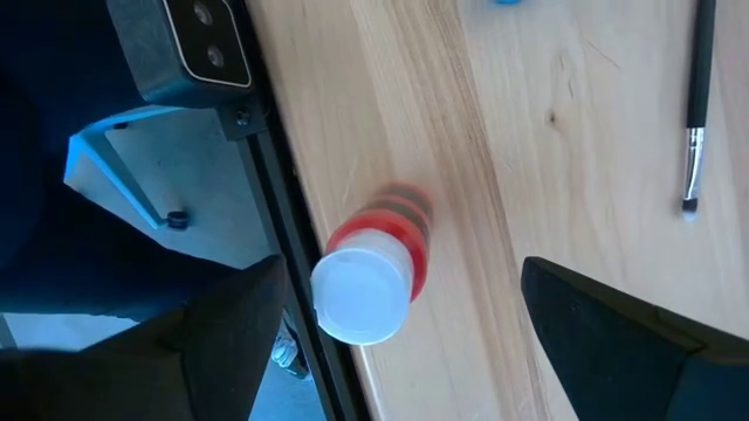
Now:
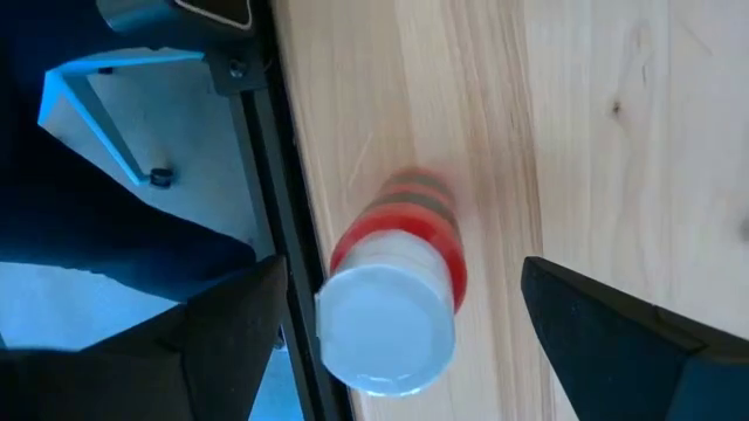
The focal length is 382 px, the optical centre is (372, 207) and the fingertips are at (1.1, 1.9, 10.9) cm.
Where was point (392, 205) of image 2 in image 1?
[371, 211]
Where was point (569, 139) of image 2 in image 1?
[518, 148]
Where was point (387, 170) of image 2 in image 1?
[372, 187]
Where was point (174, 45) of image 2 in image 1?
[190, 105]
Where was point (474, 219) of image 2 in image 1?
[449, 222]
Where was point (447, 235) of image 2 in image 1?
[414, 235]
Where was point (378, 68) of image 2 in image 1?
[356, 105]
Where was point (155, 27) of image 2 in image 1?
[178, 96]
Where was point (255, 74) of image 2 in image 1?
[257, 120]
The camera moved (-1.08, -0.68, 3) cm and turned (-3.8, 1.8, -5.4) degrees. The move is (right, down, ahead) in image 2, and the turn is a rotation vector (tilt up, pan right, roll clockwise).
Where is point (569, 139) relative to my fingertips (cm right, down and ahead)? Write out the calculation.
Same point in image 1: (518, 148)
Lens distortion: small
Without the rotation = (518, 148) rotated by (3.8, -1.8, 5.4) degrees = (512, 136)
Disparity in x = 512 - 569 = -57 px
Pixels from centre = 512 - 372 = 140 px
Depth = (focal length * move right - pixels from centre * move ahead) / disparity = (382 * (-1.08) - 140 * 3) / (-57) = (-412.56 - 420) / (-57) = -832.56 / (-57) = 14.6 cm
Right of the camera = (x - centre x) * depth / focal length = (569 - 372) * 14.6 / 382 = 7.5 cm
Down from the camera = (y - centre y) * depth / focal length = (139 - 207) * 14.6 / 382 = -2.6 cm
Offset = (right, down, depth) - fingertips = (7.5, -2.6, 14.6) - (1.1, 1.9, 10.9) = (6.4, -4.5, 3.7) cm
Between the fingers? no
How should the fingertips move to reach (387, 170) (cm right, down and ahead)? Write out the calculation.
Same point in image 1: (372, 187)
Lens distortion: small
Without the rotation = (372, 187) rotated by (3.8, -1.8, 5.4) degrees = (363, 161)
Disparity in x = 363 - 387 = -24 px
Pixels from centre = 363 - 372 = -9 px
Depth = (focal length * move right - pixels from centre * move ahead) / disparity = (382 * (-1.08) - (-9) * 3) / (-24) = (-412.56 - (-27)) / (-24) = -385.56 / (-24) = 16.1 cm
Right of the camera = (x - centre x) * depth / focal length = (387 - 372) * 16.1 / 382 = 0.6 cm
Down from the camera = (y - centre y) * depth / focal length = (170 - 207) * 16.1 / 382 = -1.6 cm
Offset = (right, down, depth) - fingertips = (0.6, -1.6, 16.1) - (1.1, 1.9, 10.9) = (-0.5, -3.5, 5.2) cm
Between the fingers? no
